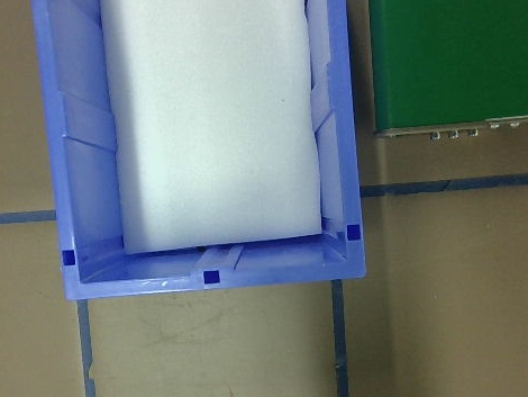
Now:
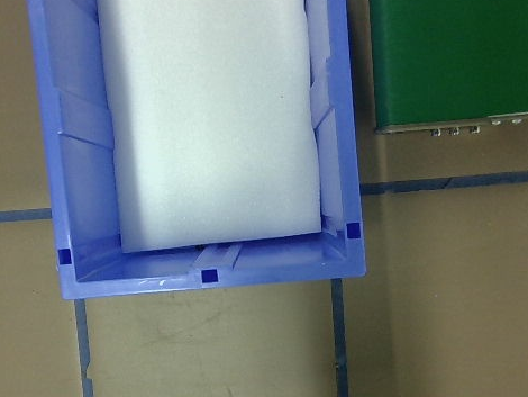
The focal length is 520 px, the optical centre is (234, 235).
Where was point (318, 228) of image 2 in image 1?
[319, 230]
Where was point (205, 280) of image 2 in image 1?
[206, 281]
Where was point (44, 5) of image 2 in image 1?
[49, 10]
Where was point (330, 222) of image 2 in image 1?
[331, 223]
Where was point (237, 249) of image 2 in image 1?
[239, 250]
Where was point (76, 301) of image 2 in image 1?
[79, 302]
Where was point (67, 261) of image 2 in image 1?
[71, 262]
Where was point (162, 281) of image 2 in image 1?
[164, 282]
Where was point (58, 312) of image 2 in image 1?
[61, 312]
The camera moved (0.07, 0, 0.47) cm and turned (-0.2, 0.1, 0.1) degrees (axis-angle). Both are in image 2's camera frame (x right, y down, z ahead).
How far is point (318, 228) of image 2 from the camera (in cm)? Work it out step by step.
Same point in image 1: (319, 230)
Lens distortion: small
Without the rotation = (319, 230) rotated by (0.2, -0.1, -0.1) degrees = (318, 228)
Parallax in x = 318 - 318 = 0 px, too small to triangulate
Estimated depth ≈ 43.1 cm
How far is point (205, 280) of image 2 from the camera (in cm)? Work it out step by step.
Same point in image 1: (206, 281)
Lens distortion: small
Without the rotation = (206, 281) rotated by (0.2, -0.1, -0.1) degrees = (205, 279)
Parallax in y = 279 - 280 = -1 px, too small to triangulate
Estimated depth ≈ 33.6 cm
